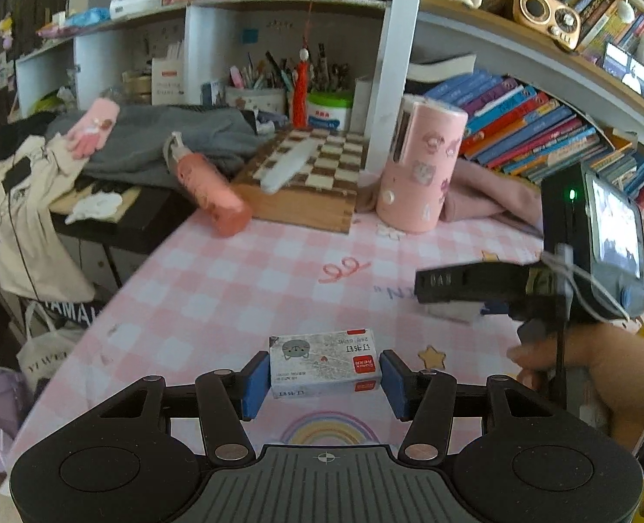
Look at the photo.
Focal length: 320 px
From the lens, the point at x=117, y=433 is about 5.7 centimetres away.
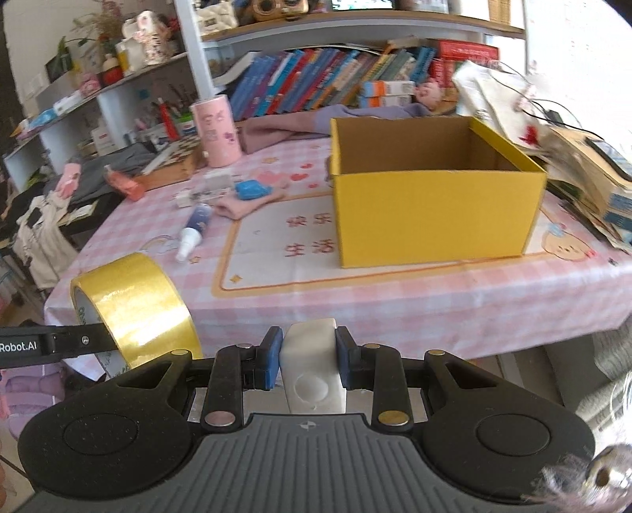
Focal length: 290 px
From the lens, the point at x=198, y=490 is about 3.6 centimetres away.
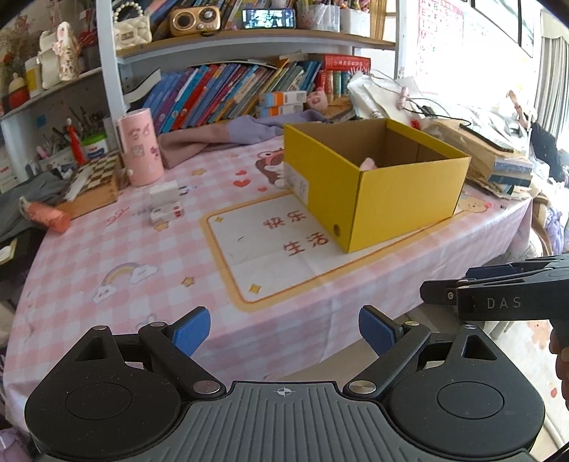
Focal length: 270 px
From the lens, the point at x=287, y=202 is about 43.8 centimetres away.
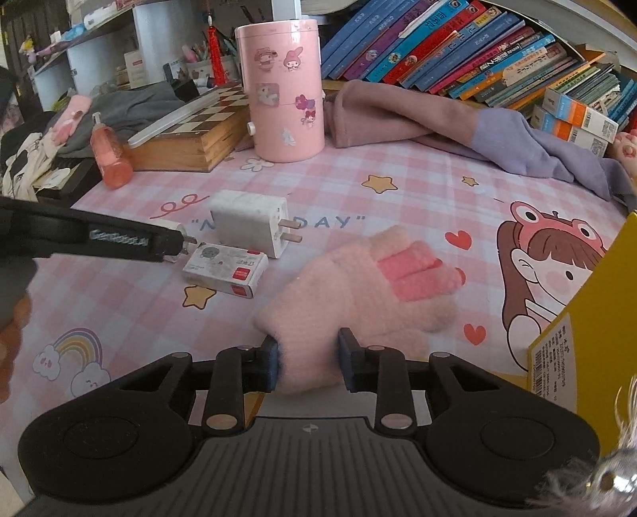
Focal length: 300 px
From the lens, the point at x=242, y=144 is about 35.7 centimetres away.
